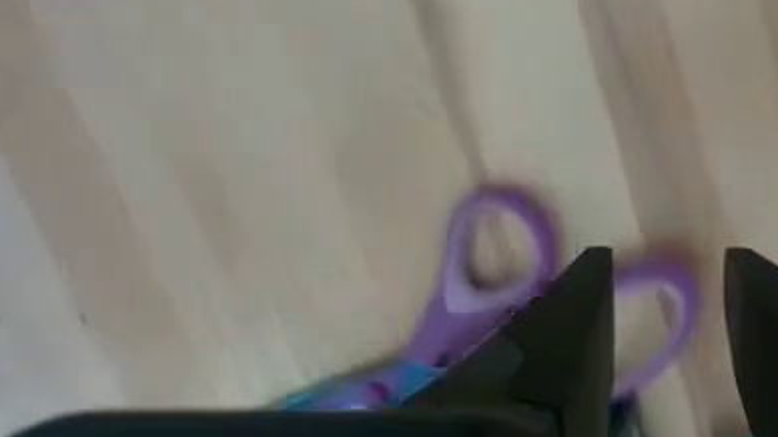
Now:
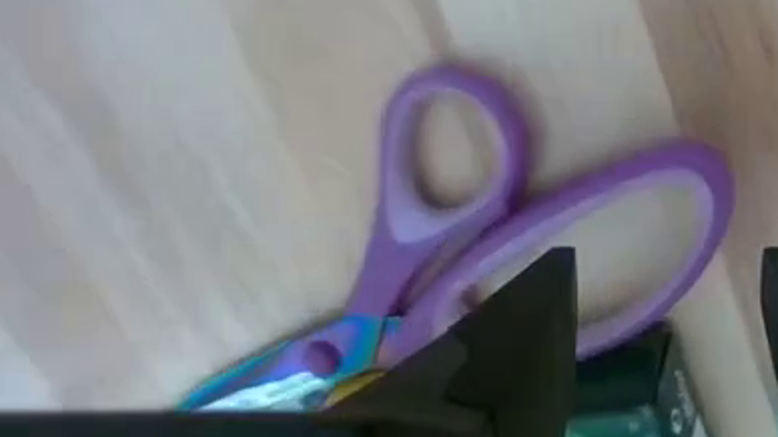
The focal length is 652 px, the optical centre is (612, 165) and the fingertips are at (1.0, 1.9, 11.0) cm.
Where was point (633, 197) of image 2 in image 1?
[623, 296]
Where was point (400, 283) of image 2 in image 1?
[446, 342]
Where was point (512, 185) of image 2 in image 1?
[537, 279]
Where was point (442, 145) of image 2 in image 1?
[487, 244]
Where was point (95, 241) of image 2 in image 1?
[191, 290]
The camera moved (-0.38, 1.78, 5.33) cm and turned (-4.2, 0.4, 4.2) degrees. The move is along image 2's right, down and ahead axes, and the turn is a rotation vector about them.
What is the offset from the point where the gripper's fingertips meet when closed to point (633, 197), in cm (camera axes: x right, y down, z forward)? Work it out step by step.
Same point in image 1: (623, 296)
Lens distortion: small
Corrected for the turn = (623, 296) rotated by (4.2, -0.4, -4.2) degrees = (626, 246)
Disparity in y = 246 - 197 = 49 px
Pixels from centre = 246 - 165 = 81 px
Depth = (focal length * move down - pixels from centre * move ahead) / disparity = (652 * 1.78 - 81 * 5.33) / 49 = (1160.56 - 431.73) / 49 = 728.83 / 49 = 14.9 cm
Right of the camera = (x - centre x) * depth / focal length = (633 - 612) * 14.9 / 652 = 0.5 cm
Down from the camera = (y - centre y) * depth / focal length = (197 - 165) * 14.9 / 652 = 0.7 cm
Offset = (right, down, depth) - fingertips = (0.5, 0.7, 14.9) - (1.0, 1.9, 11.0) = (-0.5, -1.2, 3.9) cm
Is that point where the fingertips would close? no
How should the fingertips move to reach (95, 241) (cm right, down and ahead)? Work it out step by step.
Same point in image 1: (191, 290)
Lens distortion: small
Corrected for the turn = (191, 290) rotated by (4.2, -0.4, -4.2) degrees = (199, 272)
Disparity in x = 199 - 95 = 104 px
Pixels from centre = 199 - 612 = -413 px
Depth = (focal length * move right - pixels from centre * move ahead) / disparity = (652 * (-0.38) - (-413) * 5.33) / 104 = (-247.76 - (-2201.29)) / 104 = 1953.53 / 104 = 18.8 cm
Right of the camera: about -15.1 cm
Down from the camera: about 2.2 cm
Offset = (right, down, depth) - fingertips = (-15.1, 2.2, 18.8) - (1.0, 1.9, 11.0) = (-16.1, 0.3, 7.8) cm
Is that point where the fingertips would close? no
